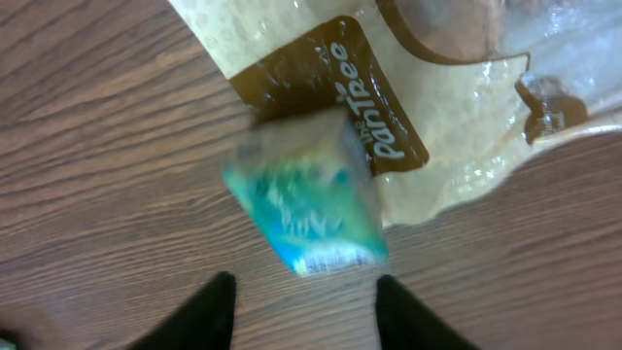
lateral delta fingertips to the teal packet
0.4 cm left
If the end effector travels 5 cm straight along where it's pointed, does it stop short of the teal packet? Reply YES or NO.
NO
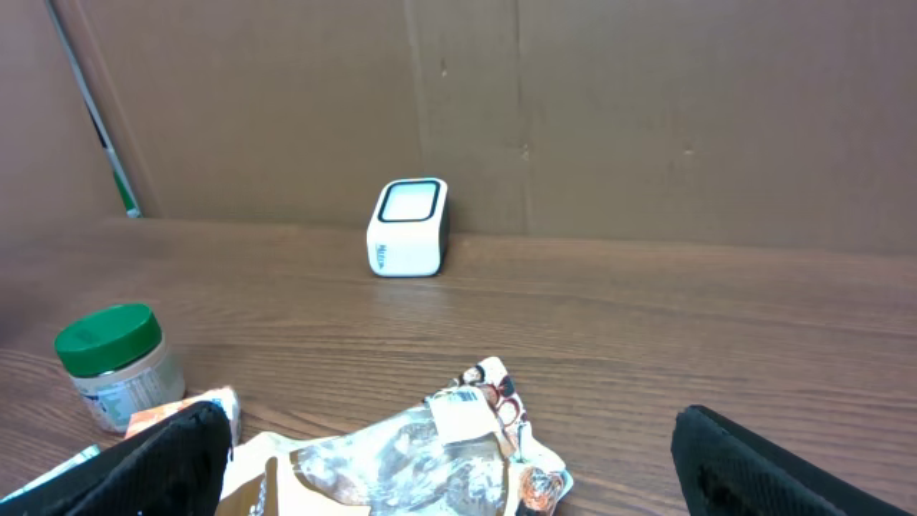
lateral delta fingertips to the green lid
25.7 cm left
If the end effector travels 15 cm straight along where it's pointed, does it stop short of the green-lidded jar? Reply YES or NO.
YES
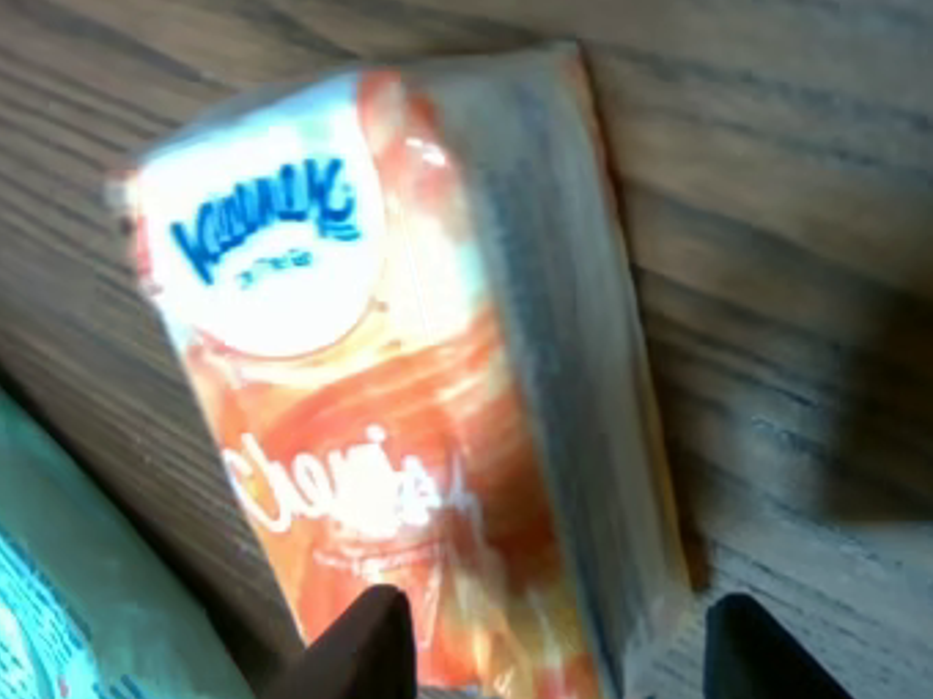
lateral delta fingertips to the orange Kleenex packet seen at (377, 245)
1.8 cm left
If the end effector travels 10 cm straight along where it's pointed, does it stop short of the teal packet seen at (78, 686)? Reply YES or NO.
NO
